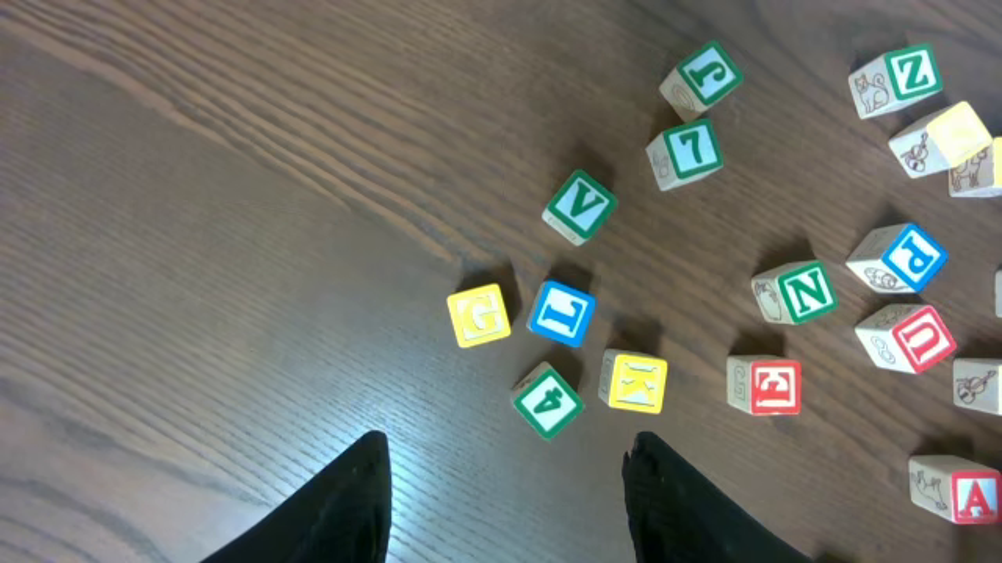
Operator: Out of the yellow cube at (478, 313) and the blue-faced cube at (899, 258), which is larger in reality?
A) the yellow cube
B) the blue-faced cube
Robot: B)
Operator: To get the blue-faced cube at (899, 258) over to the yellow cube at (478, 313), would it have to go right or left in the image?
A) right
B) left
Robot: B)
